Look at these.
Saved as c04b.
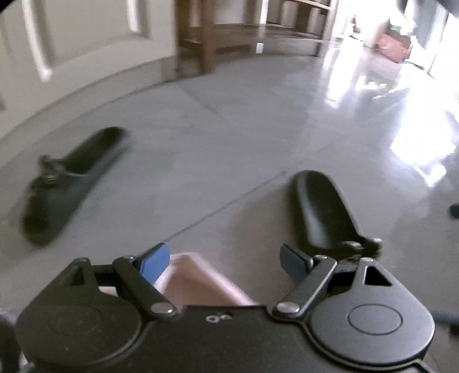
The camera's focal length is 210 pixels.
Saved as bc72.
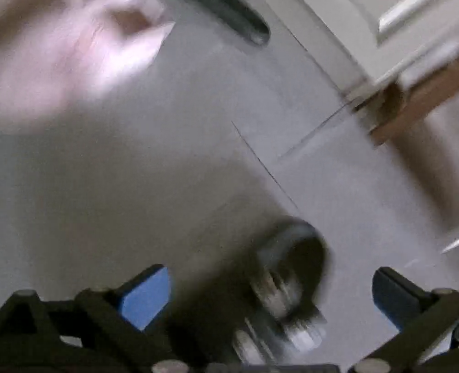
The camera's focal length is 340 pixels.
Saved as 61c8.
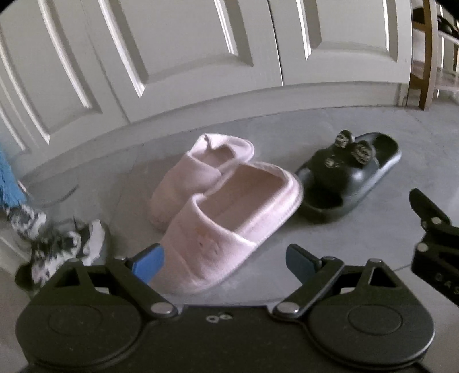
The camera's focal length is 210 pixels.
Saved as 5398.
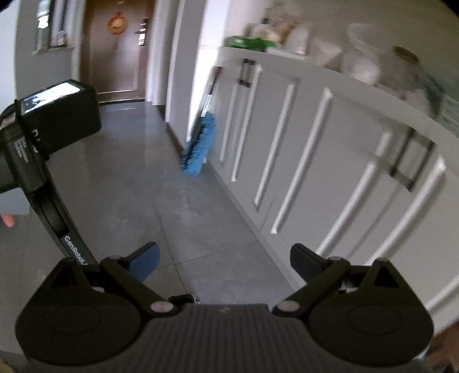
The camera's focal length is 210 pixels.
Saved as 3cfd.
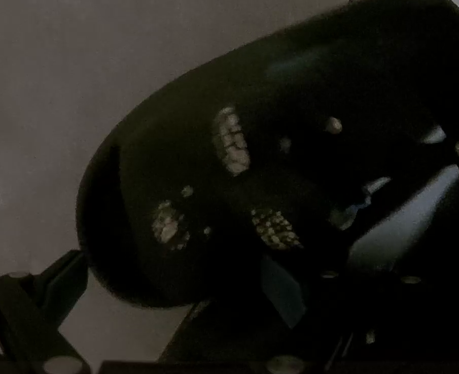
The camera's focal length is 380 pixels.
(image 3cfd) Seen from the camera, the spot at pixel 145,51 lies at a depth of 27.7 centimetres.
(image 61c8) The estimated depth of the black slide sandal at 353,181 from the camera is 25.1 centimetres.
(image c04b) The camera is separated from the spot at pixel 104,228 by 28.0 centimetres.
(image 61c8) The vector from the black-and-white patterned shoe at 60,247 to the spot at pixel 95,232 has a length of 7.4 centimetres.
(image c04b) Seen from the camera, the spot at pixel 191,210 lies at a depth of 31.0 centimetres.
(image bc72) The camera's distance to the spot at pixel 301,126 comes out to 57.5 centimetres.
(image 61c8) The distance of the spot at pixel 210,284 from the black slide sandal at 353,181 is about 22.8 centimetres.
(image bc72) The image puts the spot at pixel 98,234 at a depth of 27.4 centimetres.
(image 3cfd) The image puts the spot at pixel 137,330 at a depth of 27.9 centimetres.
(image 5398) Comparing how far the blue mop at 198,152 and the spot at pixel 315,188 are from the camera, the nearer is the spot at pixel 315,188.
